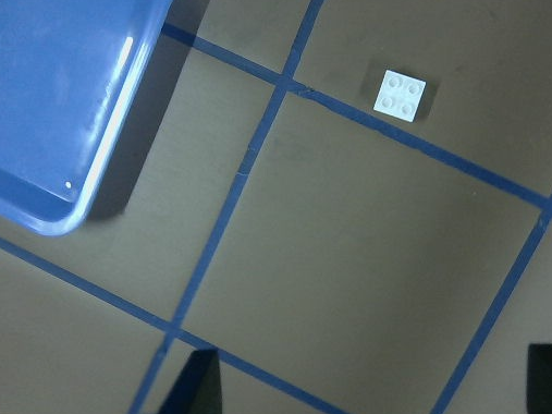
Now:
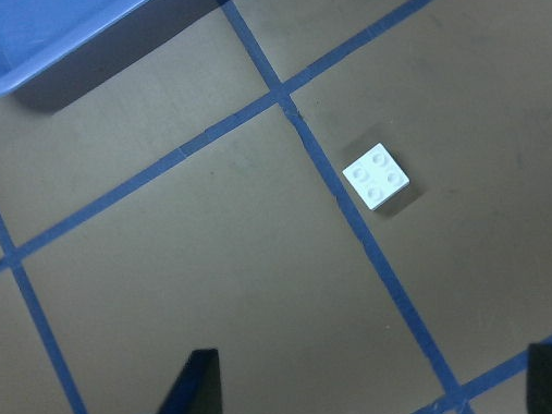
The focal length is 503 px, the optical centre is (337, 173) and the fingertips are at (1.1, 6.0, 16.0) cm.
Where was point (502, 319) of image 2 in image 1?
[549, 134]
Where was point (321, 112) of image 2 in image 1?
[325, 76]
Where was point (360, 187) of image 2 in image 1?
[395, 111]
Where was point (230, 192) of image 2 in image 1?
[300, 176]
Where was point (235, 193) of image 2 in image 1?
[305, 175]
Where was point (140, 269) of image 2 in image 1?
[275, 271]
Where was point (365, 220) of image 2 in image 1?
[410, 132]
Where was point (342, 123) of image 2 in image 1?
[346, 74]
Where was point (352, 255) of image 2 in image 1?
[416, 162]
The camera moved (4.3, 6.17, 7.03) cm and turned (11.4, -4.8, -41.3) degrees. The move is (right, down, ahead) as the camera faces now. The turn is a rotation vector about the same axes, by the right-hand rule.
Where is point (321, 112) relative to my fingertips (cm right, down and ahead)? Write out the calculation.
Same point in image 1: (325, 76)
Lens distortion: small
Corrected for the turn = (325, 76) rotated by (-11.4, 4.8, 41.3) degrees = (396, 199)
Parallax in y = 199 - 112 = 87 px
Pixels from centre = 199 - 173 = 26 px
Depth = (focal length * move down - pixels from centre * move ahead) / parallax = (503 * 6.17 - 26 * 7.03) / 87 = (3103.51 - 182.78) / 87 = 2920.73 / 87 = 33.6 cm
Right of the camera = (x - centre x) * depth / focal length = (321 - 337) * 33.6 / 503 = -1.1 cm
Down from the camera = (y - centre y) * depth / focal length = (112 - 173) * 33.6 / 503 = -4.1 cm
Offset = (right, down, depth) - fingertips = (-1.1, -4.1, 33.6) - (1.1, 6.0, 16.0) = (-2.2, -10.1, 17.6) cm
Between the fingers? no
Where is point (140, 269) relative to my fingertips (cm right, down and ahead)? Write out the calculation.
Same point in image 1: (275, 271)
Lens distortion: small
Corrected for the turn = (275, 271) rotated by (-11.4, 4.8, 41.3) degrees = (226, 315)
Parallax in x = 226 - 140 = 86 px
Pixels from centre = 226 - 337 = -111 px
Depth = (focal length * move right - pixels from centre * move ahead) / parallax = (503 * 4.3 - (-111) * 7.03) / 86 = (2162.9 - (-780.33)) / 86 = 2943.23 / 86 = 34.2 cm
Right of the camera = (x - centre x) * depth / focal length = (140 - 337) * 34.2 / 503 = -13.4 cm
Down from the camera = (y - centre y) * depth / focal length = (269 - 173) * 34.2 / 503 = 6.5 cm
Offset = (right, down, depth) - fingertips = (-13.4, 6.5, 34.2) - (1.1, 6.0, 16.0) = (-14.5, 0.5, 18.2) cm
Between the fingers? no
